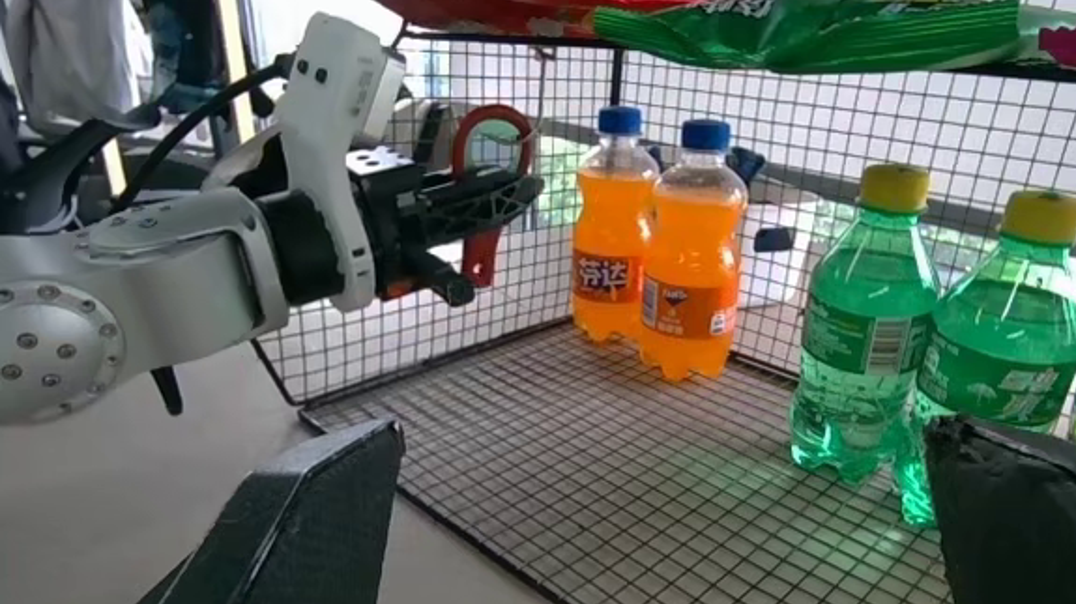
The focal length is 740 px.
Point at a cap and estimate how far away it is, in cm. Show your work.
Position in the image: (891, 187)
Edges: (862, 182), (927, 193)
Size in pixels = sqrt((927 - 862)^2 + (193 - 182)^2) = 66 px
True size ≈ 2.7 cm
Distance = focal length * true size / size in pixels = 740 * 2.7 / 66 = 30.3 cm
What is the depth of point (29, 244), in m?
0.25
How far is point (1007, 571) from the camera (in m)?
0.08
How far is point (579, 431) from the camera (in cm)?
40.9
